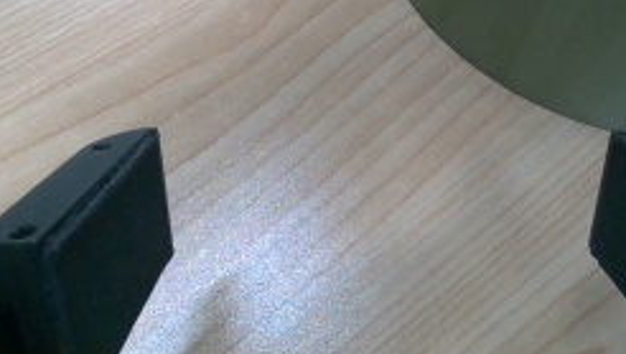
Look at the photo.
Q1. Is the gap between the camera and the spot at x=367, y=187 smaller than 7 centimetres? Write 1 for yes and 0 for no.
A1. 0

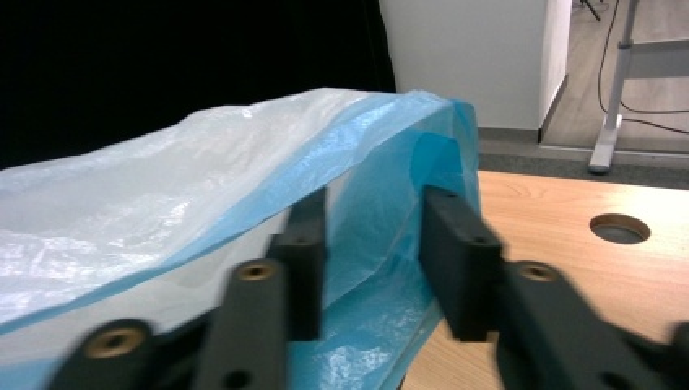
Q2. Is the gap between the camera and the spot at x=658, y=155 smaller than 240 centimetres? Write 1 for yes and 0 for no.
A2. 1

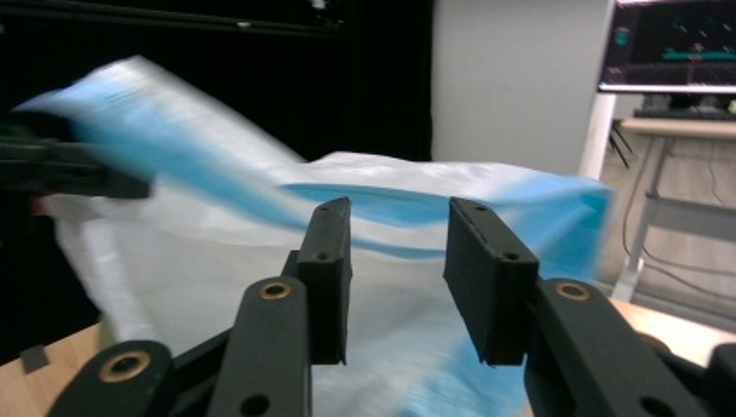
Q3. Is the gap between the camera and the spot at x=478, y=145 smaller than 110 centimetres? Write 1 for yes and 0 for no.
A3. 0

